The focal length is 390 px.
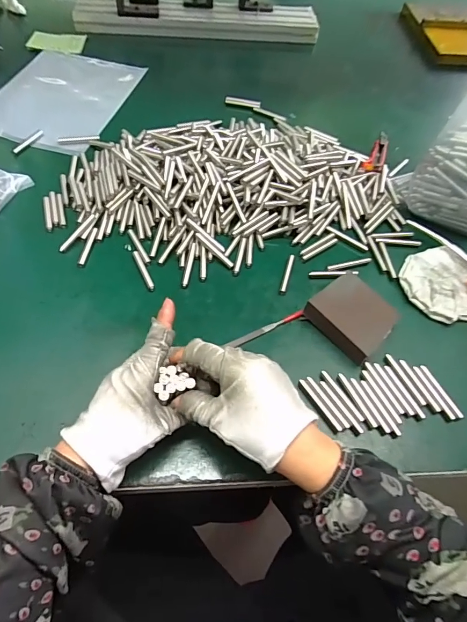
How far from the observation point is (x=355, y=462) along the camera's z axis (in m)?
0.269

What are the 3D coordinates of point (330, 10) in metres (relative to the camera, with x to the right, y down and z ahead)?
(0.244, -0.754, 0.967)

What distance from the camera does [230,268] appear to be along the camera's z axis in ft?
1.489

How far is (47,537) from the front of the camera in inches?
10.10

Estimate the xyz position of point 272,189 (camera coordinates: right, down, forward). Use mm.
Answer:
(50, -156, 493)

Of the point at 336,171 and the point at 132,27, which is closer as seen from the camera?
the point at 336,171

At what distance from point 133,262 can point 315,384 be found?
0.246m

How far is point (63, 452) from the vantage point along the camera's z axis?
0.899ft

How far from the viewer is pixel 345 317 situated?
39.7cm

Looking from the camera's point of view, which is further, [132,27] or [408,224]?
[132,27]

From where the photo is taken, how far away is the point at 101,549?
1.590ft

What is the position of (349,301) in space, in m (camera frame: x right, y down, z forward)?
(0.121, -0.010, 0.401)

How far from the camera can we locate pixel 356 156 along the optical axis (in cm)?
56.9

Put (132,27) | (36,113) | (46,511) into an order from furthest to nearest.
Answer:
(132,27) → (36,113) → (46,511)

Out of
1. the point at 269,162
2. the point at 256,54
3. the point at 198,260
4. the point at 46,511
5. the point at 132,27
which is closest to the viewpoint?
the point at 46,511

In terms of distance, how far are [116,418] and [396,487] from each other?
202 millimetres

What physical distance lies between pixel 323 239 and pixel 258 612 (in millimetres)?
452

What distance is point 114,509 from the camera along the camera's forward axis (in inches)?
11.36

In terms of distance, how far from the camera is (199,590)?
0.478 metres

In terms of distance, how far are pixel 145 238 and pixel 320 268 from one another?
217mm

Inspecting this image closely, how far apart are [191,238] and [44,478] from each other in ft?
0.977

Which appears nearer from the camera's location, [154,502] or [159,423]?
[159,423]

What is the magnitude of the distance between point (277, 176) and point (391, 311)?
0.234 metres
